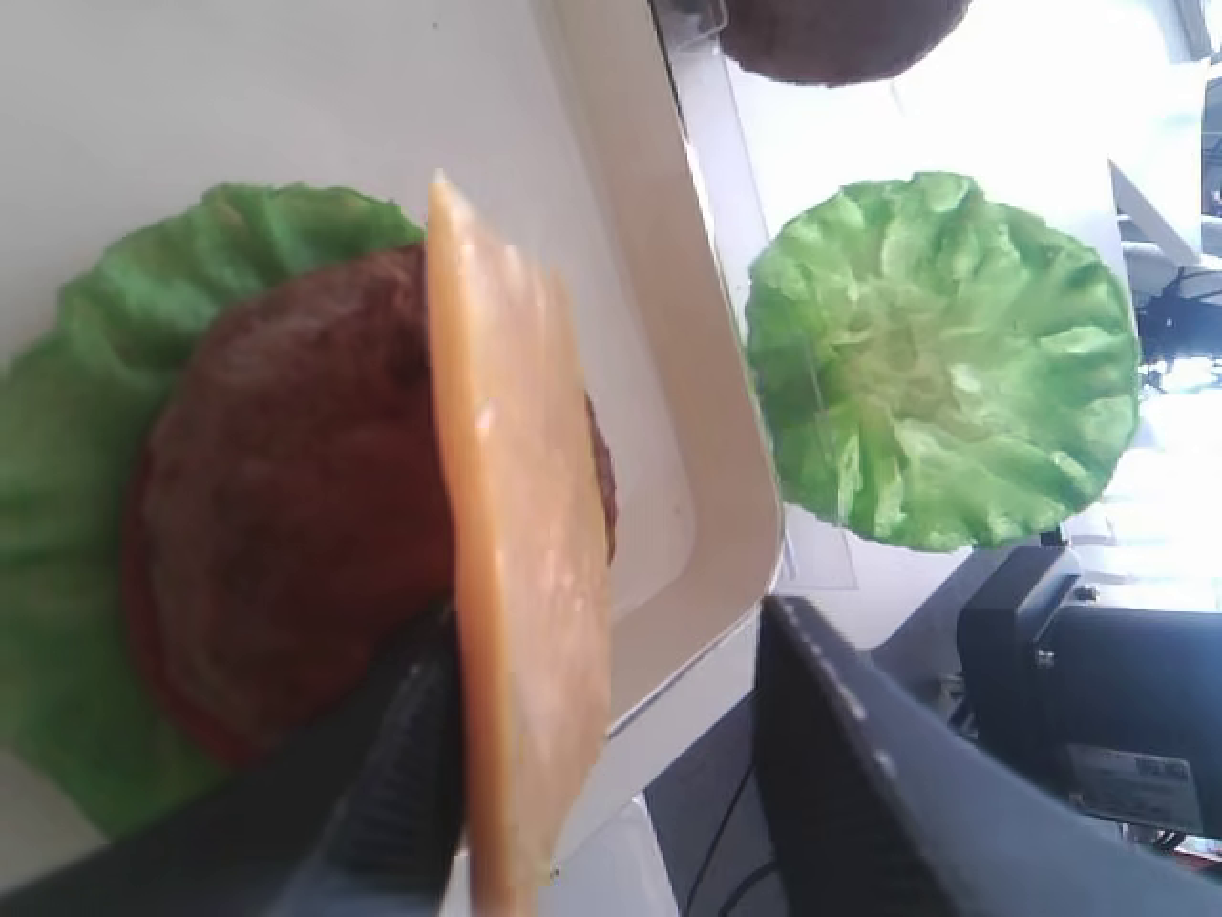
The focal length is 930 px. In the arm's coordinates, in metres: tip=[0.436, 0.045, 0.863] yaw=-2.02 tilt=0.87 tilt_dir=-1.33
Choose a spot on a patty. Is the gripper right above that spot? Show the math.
Patty: at (289, 554)
Where the gripper would land: (304, 603)
Gap right in the image ≈ -0.024 m
Gap up in the image ≈ 0.010 m
Image right, in the arm's axes = (cos(yaw), sin(yaw)) = (cos(-2.02), sin(-2.02)) = (-0.434, -0.901)
Image up, in the arm's axes = (-sin(yaw), cos(yaw)) = (0.901, -0.434)
Move = gap right × image right + gap up × image up = -0.024 × (-0.434, -0.901) + 0.010 × (0.901, -0.434) = (0.019, 0.017) m
Goal = tip + move = (0.436, 0.045) + (0.019, 0.017) = (0.455, 0.062) m
Length of the move = √(0.019² + 0.017²) = 0.025 m
Lined up (within 0.02 m)? 0.025 ≥ 0.02, so no
